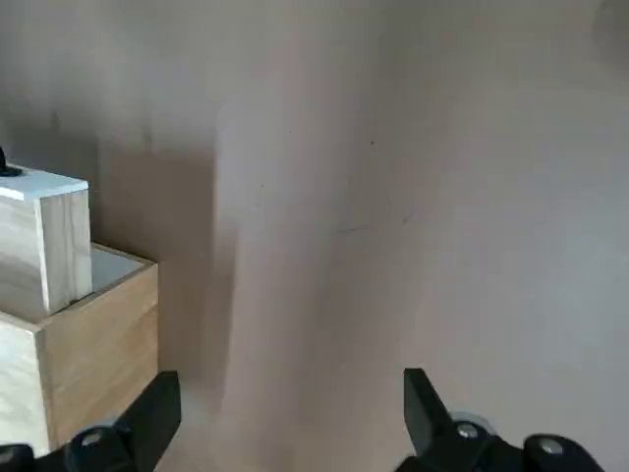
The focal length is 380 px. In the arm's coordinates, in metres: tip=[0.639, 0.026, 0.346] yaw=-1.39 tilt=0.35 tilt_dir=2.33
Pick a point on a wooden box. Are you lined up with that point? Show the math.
Wooden box: pixel (44, 208)
Where the gripper would land: (391, 201)
Offset right in the image ≈ -0.345 m
Offset up in the image ≈ 0.011 m
Image right, in the arm's axes = (cos(yaw), sin(yaw)) = (cos(-1.39), sin(-1.39)) = (0.180, -0.984)
Image up, in the arm's axes = (-sin(yaw), cos(yaw)) = (0.984, 0.180)
Move = offset right * image right + offset up * image up = -0.345 * (0.180, -0.984) + 0.011 * (0.984, 0.180) = (-0.051, 0.341) m
Goal = tip + move = (0.639, 0.026) + (-0.051, 0.341) = (0.588, 0.367) m
Length of the move = sqrt((-0.051)^2 + 0.341^2) = 0.345 m
Lined up (within 0.02 m)? 0.345 >= 0.02, so no
